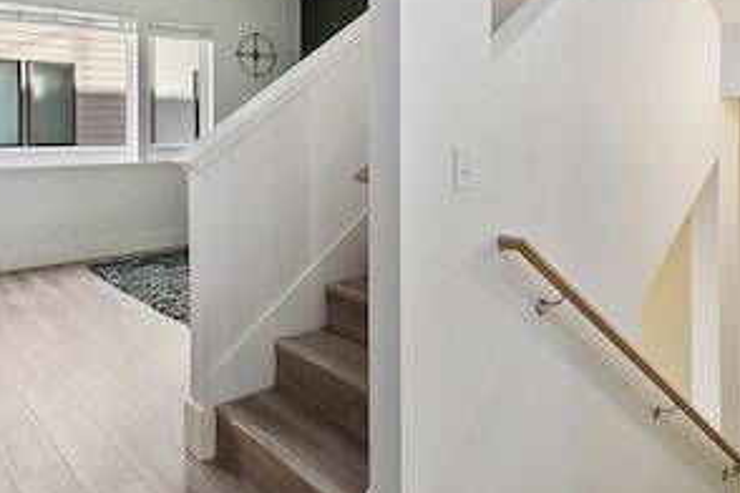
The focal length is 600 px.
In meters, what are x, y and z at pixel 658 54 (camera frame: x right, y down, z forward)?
(1.21, -0.82, 2.43)

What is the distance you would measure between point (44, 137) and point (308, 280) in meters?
3.73

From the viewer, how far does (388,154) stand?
148cm

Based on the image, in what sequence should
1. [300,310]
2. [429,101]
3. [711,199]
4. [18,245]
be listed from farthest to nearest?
[18,245] > [711,199] > [300,310] > [429,101]

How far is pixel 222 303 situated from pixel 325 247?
1.69 ft

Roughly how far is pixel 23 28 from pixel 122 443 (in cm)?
390

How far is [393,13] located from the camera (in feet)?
4.55

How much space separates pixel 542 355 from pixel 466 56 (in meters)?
0.95

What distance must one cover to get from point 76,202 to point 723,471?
16.0ft

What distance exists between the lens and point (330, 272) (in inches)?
107

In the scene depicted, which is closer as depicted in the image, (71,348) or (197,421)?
(197,421)

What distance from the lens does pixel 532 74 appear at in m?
1.81

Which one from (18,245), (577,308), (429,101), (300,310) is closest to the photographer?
(429,101)

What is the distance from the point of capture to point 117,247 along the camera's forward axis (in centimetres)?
546

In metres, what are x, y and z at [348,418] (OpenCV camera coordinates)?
(-0.08, 0.57, 2.25)

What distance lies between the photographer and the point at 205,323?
92.8 inches

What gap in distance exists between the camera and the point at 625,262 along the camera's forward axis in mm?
2457

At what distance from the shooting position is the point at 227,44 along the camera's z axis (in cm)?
583

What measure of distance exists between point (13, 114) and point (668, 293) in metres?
5.14

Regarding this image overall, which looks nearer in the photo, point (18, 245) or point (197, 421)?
point (197, 421)

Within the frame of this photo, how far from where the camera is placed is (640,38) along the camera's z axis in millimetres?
2302

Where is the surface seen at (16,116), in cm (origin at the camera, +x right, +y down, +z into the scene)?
(-301, -113, 492)
